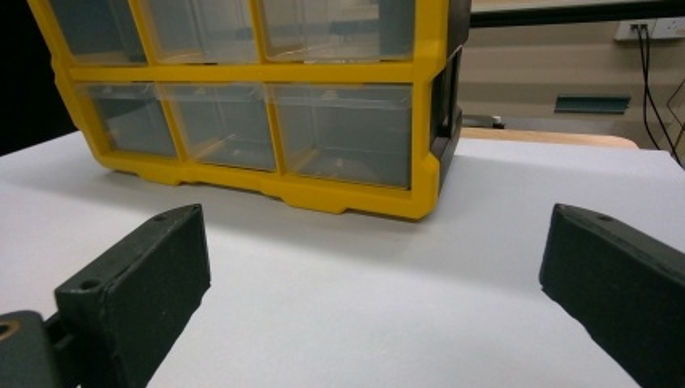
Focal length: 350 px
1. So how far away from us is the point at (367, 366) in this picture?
Roughly 171 mm.
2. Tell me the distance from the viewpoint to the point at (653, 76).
It's about 1141 mm away.
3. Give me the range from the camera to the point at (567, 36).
Close to 1175 mm.
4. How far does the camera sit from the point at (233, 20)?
I'd say 267 mm.
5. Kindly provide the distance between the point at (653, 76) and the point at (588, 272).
Looks like 1490 mm.
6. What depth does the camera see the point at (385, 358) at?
174 mm from the camera.
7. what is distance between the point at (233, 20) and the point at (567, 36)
About 1307 mm, straight-line.
